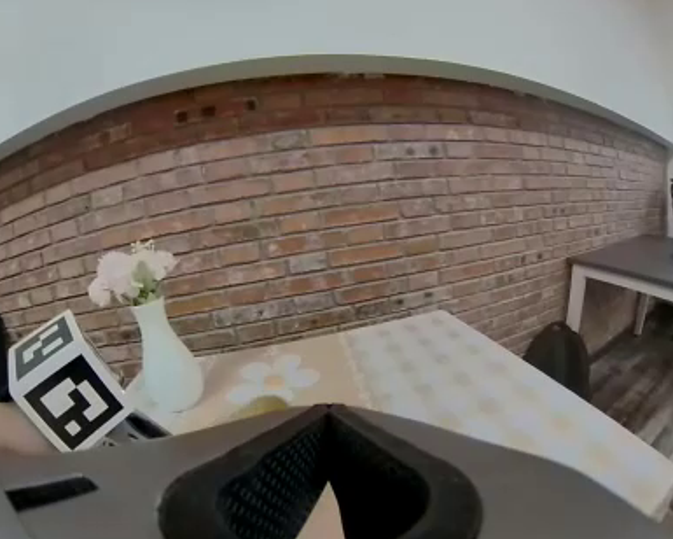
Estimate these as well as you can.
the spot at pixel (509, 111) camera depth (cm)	81.0
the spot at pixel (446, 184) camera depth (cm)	80.8
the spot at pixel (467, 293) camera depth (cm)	89.8
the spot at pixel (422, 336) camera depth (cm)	57.1
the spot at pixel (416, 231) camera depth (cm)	81.5
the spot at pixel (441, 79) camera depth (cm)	73.8
